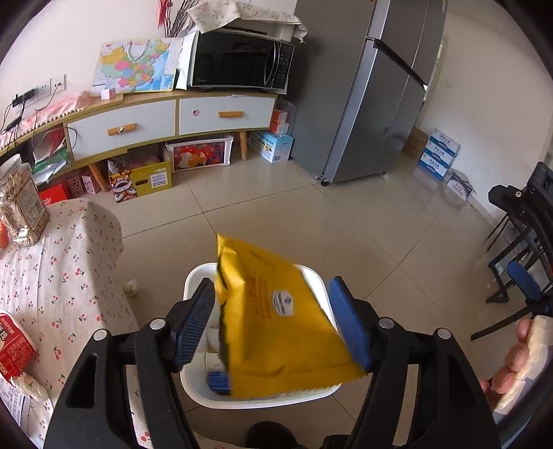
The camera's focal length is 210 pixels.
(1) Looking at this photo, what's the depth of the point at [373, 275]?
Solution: Roughly 717 mm
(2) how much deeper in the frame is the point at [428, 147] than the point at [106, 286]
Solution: Roughly 1751 mm
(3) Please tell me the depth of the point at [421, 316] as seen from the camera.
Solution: Roughly 608 mm
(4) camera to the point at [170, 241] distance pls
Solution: Roughly 655 mm
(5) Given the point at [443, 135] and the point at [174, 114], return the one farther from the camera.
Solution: The point at [443, 135]
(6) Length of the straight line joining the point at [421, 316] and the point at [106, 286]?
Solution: Roughly 925 mm
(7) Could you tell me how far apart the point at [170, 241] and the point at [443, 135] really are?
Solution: Roughly 2894 mm
